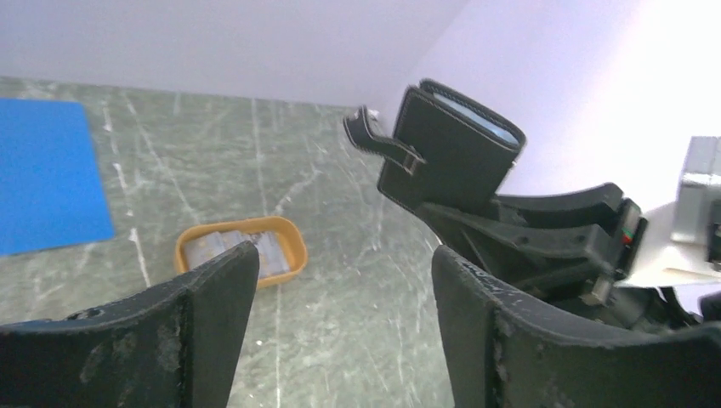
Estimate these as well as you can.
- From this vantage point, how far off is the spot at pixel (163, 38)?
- I'd estimate 23.2 in.
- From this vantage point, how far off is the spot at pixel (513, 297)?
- I'd estimate 3.6 in.
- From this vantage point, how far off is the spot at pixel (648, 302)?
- I'd estimate 8.4 in.
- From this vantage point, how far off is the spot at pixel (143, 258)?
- I'd estimate 19.5 in.
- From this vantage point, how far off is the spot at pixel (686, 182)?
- I'd estimate 6.4 in.
